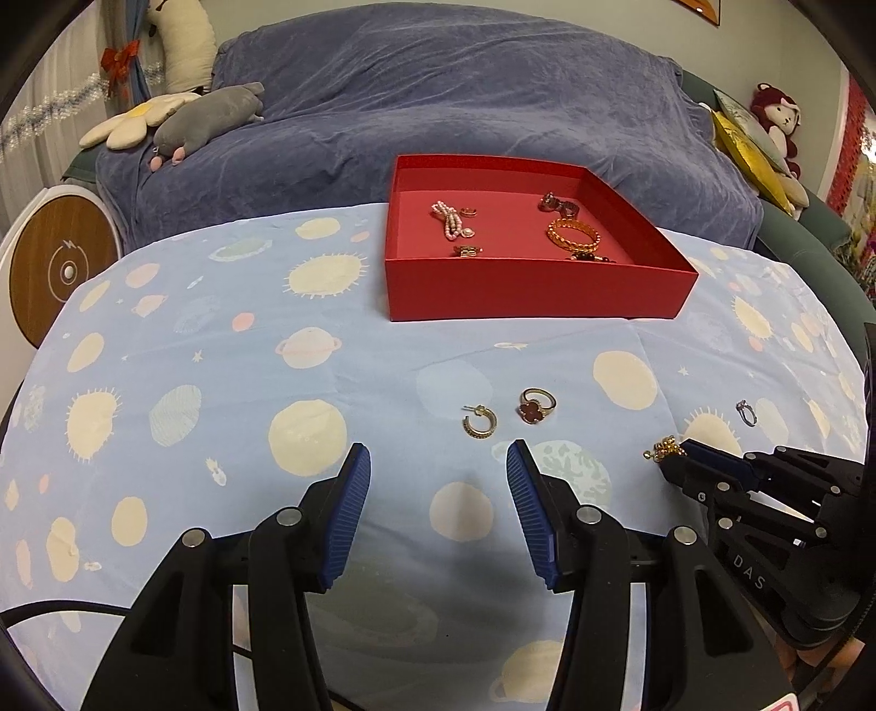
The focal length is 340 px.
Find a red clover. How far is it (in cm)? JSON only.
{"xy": [537, 408], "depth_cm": 18.5}
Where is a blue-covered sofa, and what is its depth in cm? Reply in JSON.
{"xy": [438, 98], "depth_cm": 83.6}
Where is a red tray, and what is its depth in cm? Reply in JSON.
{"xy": [537, 292], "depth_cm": 21.6}
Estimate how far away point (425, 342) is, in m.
0.216
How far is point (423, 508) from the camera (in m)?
0.149
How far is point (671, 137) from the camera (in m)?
0.814
